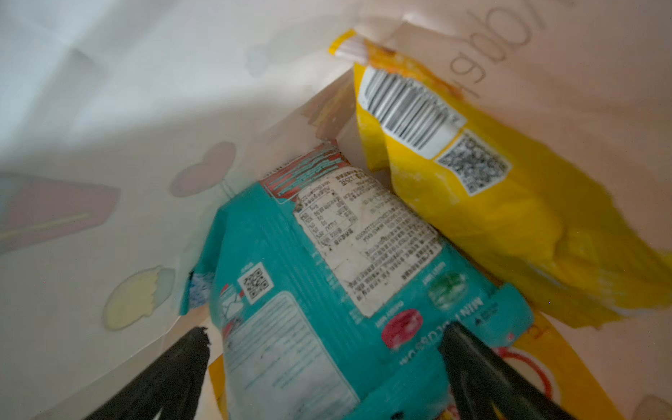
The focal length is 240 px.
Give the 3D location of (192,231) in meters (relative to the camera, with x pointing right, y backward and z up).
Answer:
(-0.070, -0.115, -0.009)

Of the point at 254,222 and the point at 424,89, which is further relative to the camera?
the point at 254,222

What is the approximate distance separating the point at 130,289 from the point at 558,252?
153 millimetres

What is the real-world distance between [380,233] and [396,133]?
0.05 meters

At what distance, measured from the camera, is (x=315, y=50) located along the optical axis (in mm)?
75

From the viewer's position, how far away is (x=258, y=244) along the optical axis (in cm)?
11.4

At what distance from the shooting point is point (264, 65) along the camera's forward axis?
0.229 ft

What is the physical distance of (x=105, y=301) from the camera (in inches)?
3.56

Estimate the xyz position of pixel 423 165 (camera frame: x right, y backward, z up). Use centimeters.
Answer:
(2.8, -8.0, 1.4)

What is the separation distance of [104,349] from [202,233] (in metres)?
0.06

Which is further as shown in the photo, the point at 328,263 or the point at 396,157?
the point at 328,263

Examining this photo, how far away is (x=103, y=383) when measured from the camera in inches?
4.08

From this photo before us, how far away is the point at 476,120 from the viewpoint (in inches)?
2.67

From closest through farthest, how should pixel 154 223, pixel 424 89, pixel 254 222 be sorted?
pixel 424 89 → pixel 154 223 → pixel 254 222

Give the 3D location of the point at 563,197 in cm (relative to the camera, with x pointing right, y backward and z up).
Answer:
(6.1, -6.8, 0.3)

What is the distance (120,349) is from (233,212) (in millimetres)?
73

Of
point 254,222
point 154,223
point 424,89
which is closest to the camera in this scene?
point 424,89

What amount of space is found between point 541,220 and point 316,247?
0.08 m

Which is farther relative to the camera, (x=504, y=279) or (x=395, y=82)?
(x=504, y=279)

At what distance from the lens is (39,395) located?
7.9 centimetres

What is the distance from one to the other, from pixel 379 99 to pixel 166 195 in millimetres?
83

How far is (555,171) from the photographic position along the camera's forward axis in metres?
0.07

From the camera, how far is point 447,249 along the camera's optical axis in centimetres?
10.7
